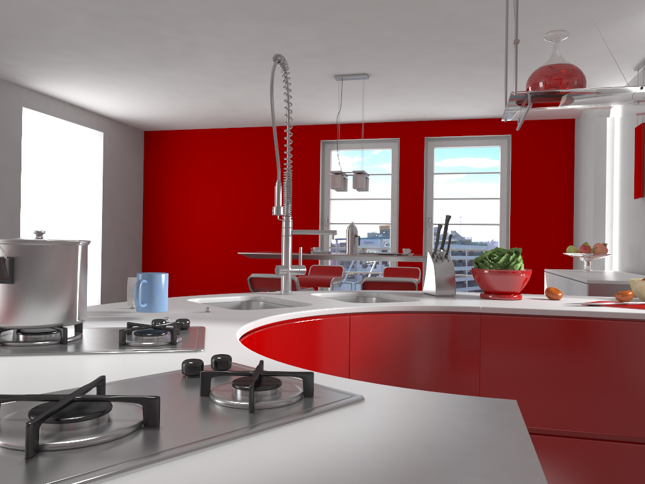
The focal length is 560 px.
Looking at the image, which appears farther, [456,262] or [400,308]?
[456,262]

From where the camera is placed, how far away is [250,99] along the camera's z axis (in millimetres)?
5892

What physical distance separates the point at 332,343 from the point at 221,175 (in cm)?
590

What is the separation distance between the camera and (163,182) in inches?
299

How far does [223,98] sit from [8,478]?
5738 mm

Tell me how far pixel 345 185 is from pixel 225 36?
167cm

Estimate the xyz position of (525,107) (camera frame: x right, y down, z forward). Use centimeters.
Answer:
(78, -52, 216)

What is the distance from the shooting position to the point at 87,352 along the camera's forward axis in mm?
988

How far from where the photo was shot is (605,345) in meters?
1.80

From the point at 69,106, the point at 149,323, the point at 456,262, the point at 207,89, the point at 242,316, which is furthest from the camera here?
the point at 456,262

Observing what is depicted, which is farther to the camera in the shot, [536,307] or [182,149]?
[182,149]

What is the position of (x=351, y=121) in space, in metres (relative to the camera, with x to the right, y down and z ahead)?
(0.36, -1.48, 6.90)

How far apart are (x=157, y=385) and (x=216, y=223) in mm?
6761

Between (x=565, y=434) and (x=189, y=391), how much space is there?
5.03ft

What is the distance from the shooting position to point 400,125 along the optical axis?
269 inches

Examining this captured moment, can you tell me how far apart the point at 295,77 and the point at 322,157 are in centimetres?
218

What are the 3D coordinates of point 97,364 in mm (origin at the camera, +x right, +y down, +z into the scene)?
(-369, 201, 915)

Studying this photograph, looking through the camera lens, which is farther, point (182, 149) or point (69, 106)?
point (182, 149)

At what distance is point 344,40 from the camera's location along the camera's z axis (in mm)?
4157

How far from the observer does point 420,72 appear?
490 centimetres

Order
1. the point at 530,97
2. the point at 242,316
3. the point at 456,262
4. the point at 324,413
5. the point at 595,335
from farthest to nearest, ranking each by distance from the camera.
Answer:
the point at 456,262, the point at 530,97, the point at 595,335, the point at 242,316, the point at 324,413

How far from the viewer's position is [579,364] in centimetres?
182

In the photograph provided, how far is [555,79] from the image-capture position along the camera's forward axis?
6.64 ft
